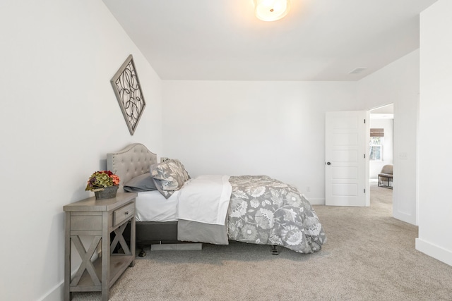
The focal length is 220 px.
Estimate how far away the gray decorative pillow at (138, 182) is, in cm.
245.5
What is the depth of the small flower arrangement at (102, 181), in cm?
177.3
